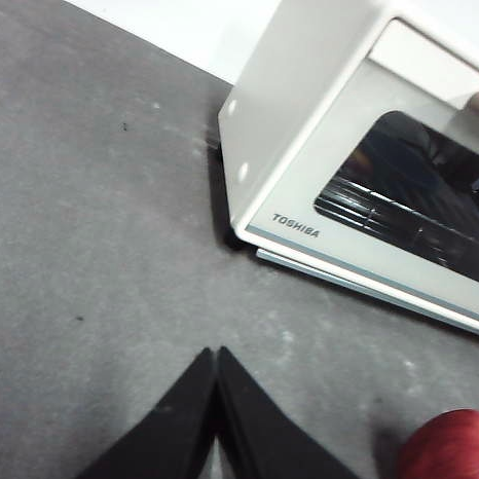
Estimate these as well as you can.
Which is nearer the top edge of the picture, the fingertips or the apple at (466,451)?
The fingertips are nearer the top of the picture than the apple at (466,451).

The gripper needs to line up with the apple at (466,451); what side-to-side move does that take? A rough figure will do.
Close to 5 inches to the right.

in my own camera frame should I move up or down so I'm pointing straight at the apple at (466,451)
It's down.

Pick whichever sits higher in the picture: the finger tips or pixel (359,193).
In the picture, pixel (359,193) appears higher than the finger tips.

